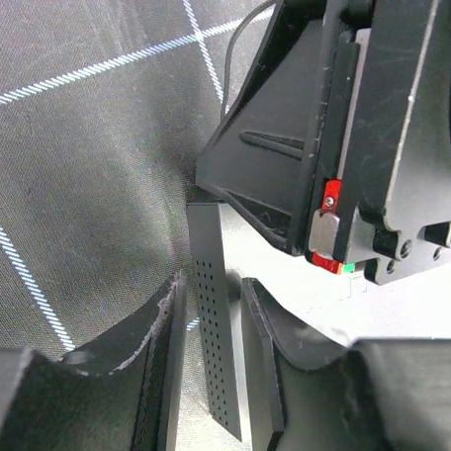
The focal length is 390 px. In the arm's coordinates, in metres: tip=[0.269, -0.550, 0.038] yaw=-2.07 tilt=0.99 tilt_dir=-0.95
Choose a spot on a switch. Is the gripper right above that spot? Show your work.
Switch: pixel (215, 367)
Spot straight below the gripper: (212, 287)
Error right in the picture ≈ 0.009 m
Error up in the picture ≈ -0.037 m
Picture right, in the arm's axes = (cos(yaw), sin(yaw)) = (cos(-2.07), sin(-2.07)) = (-0.479, -0.878)
Picture up, in the arm's axes = (-sin(yaw), cos(yaw)) = (0.878, -0.479)
Move = error right * picture right + error up * picture up = 0.009 * (-0.479, -0.878) + (-0.037) * (0.878, -0.479) = (-0.037, 0.010) m
Goal = tip + move = (0.269, -0.550) + (-0.037, 0.010) = (0.232, -0.540) m
Length of the move = sqrt((-0.037)^2 + 0.010^2) = 0.038 m
Lined up (within 0.02 m)? 0.038 >= 0.02, so no
